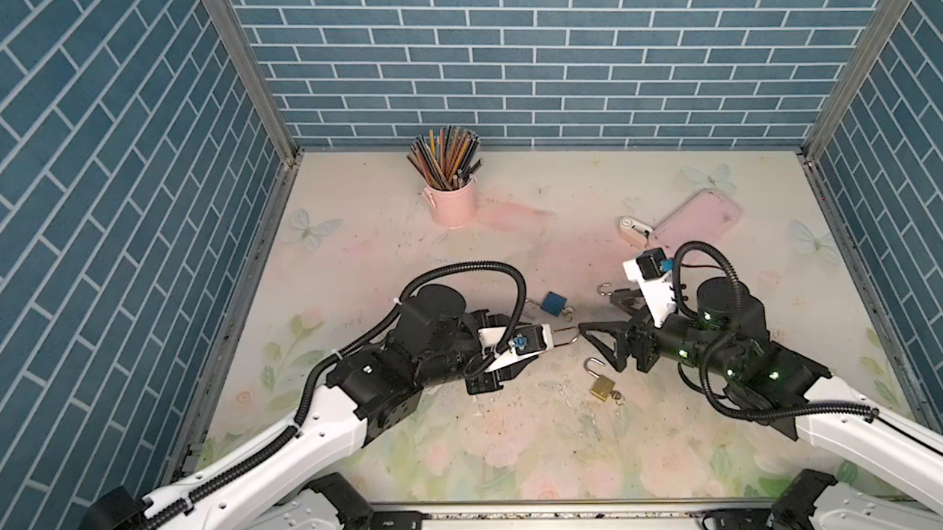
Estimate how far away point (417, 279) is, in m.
0.59
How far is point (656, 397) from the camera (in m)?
0.89
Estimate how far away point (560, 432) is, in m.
0.85
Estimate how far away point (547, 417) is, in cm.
86.7
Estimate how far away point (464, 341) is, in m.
0.67
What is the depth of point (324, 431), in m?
0.52
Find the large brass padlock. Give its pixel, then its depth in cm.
(602, 386), 88.6 cm
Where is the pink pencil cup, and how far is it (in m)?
(455, 209), 1.056 m
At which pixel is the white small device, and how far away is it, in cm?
(627, 222), 107.8 cm
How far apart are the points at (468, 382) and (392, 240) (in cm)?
44.0
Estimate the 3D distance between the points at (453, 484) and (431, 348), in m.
0.32
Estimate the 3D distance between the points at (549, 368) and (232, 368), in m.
0.53
